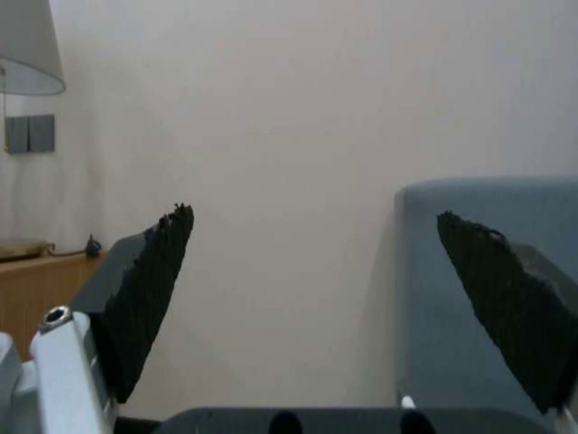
Is the separation between the pale wall at pixel (301, 121) and the camera under 170 cm?
[a] No [b] Yes
Answer: [b] Yes
For pixel (74, 223) and pixel (444, 113), which is farther from the camera?
[a] pixel (74, 223) [b] pixel (444, 113)
Answer: [a] pixel (74, 223)
I'm wondering how far the pale wall at pixel (301, 121) is from pixel (371, 180).
[a] 23 cm [b] 11 cm [c] 5 cm
Answer: [a] 23 cm
Estimate depth: pixel (233, 256).
[a] 87 cm [b] 139 cm [c] 222 cm
Answer: [a] 87 cm
Let me know how far beyond pixel (371, 180) pixel (76, 83) sits along the viewing direction.
[a] 16 cm [b] 9 cm
Answer: [a] 16 cm
